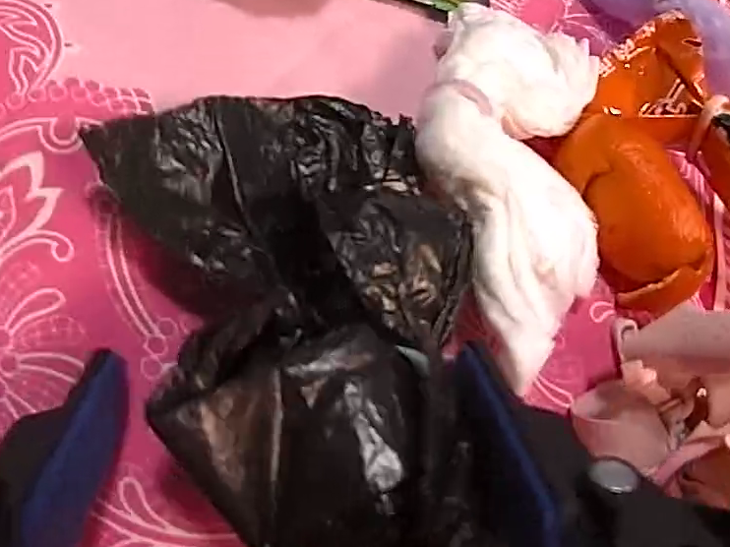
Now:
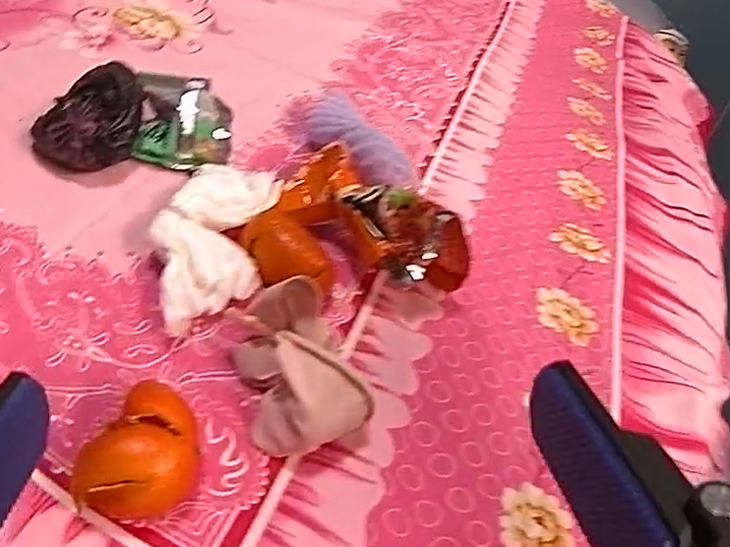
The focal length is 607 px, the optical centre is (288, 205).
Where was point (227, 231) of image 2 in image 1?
[539, 146]
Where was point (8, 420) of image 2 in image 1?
on the gripper
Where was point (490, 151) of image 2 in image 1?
out of view
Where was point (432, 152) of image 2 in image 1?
hidden
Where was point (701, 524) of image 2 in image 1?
on the gripper
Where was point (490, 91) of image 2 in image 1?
out of view
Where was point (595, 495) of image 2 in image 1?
on the gripper
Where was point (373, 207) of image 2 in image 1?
out of view
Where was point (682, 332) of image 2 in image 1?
out of view
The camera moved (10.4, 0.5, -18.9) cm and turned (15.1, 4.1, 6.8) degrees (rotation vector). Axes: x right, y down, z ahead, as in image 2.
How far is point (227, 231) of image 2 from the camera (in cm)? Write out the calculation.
In image 1: (539, 146)
Lens distortion: too large to triangulate
Depth ≈ 37.8 cm
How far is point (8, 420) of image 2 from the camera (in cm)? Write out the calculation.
In image 1: it moves with the camera, so can't triangulate
Depth ≈ 9.7 cm
